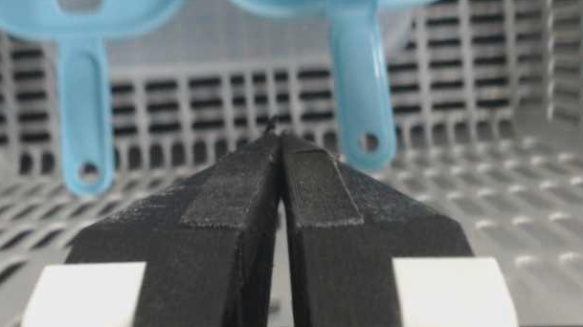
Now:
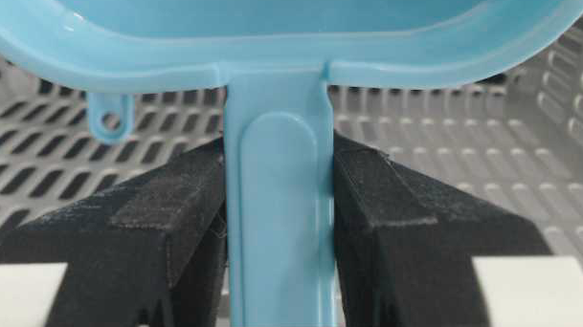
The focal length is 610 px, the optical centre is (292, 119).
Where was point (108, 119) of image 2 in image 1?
[86, 172]
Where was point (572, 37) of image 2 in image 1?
[566, 38]
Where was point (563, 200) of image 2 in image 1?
out of view
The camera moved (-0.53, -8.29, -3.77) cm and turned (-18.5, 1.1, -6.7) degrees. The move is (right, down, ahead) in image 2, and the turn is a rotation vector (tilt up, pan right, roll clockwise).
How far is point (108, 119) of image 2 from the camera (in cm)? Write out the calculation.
Same point in image 1: (86, 172)
Lens distortion: small
With the camera's turn undone = (86, 172) rotated by (18.5, -1.1, 6.7) degrees = (73, -54)
Parallax in y = -54 - 119 = -173 px
Pixels from centre = -54 - 119 = -173 px
Depth = (focal length × move down - pixels from centre × move ahead) / parallax = (610 × (-8.29) - (-173) × (-3.77)) / (-173) = (-5056.9 - 652.21) / (-173) = -5709.11 / (-173) = 33.0 cm
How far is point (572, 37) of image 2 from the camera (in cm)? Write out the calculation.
Same point in image 1: (566, 38)
Lens distortion: small
With the camera's turn undone = (566, 38) rotated by (18.5, -1.1, 6.7) degrees = (597, -140)
Parallax in y = -140 - 37 = -177 px
Pixels from centre = -140 - 119 = -259 px
Depth = (focal length × move down - pixels from centre × move ahead) / parallax = (610 × (-8.29) - (-259) × (-3.77)) / (-177) = (-5056.9 - 976.43) / (-177) = -6033.33 / (-177) = 34.1 cm
